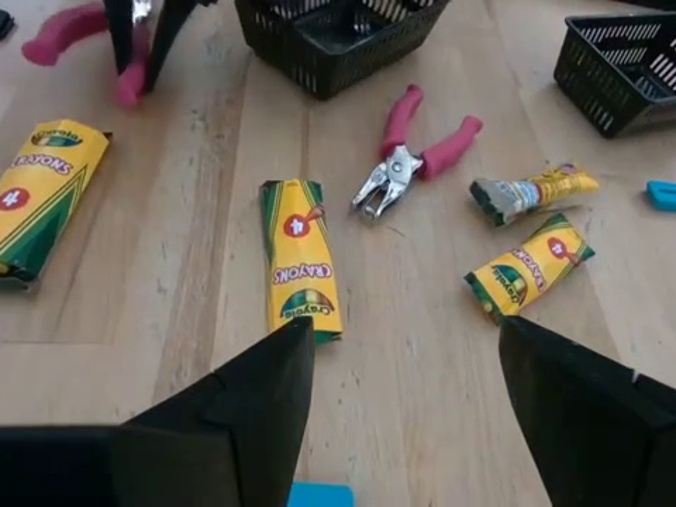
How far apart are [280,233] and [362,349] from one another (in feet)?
0.252

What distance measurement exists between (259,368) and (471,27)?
47.0cm

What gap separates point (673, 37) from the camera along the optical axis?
0.430 m

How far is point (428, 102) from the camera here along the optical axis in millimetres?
371

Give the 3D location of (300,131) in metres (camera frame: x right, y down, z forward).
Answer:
(-0.026, -0.086, 0.326)

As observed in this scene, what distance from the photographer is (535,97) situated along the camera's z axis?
40.2 centimetres

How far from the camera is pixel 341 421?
0.220 m

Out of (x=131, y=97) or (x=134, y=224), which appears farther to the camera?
(x=131, y=97)

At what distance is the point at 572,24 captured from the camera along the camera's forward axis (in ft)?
1.244

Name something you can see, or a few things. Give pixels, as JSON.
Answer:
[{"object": "blue eraser", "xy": [320, 495]}]

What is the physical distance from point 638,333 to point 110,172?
0.340 meters

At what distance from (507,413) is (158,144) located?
0.263 m

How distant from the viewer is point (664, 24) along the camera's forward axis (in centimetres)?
42.9

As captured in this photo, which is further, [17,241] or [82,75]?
[82,75]

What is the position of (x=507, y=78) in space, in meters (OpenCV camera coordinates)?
(0.156, -0.161, 0.411)

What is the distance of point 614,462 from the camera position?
6.3 centimetres

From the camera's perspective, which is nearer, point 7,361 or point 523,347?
point 523,347

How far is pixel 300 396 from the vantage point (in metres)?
0.091
